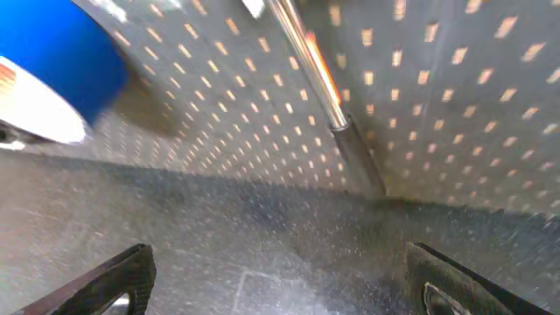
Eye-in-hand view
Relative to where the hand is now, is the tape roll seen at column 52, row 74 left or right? Left.
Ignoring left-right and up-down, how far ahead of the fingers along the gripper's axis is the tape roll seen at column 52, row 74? 7.6 centimeters.
